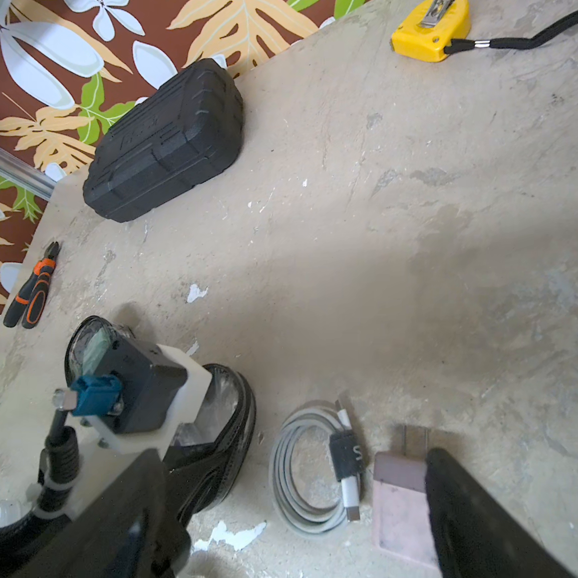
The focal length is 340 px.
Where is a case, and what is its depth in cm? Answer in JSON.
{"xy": [175, 140], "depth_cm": 38.8}
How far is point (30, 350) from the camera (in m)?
0.544
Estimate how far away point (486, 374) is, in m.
0.203
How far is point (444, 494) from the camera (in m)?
0.084
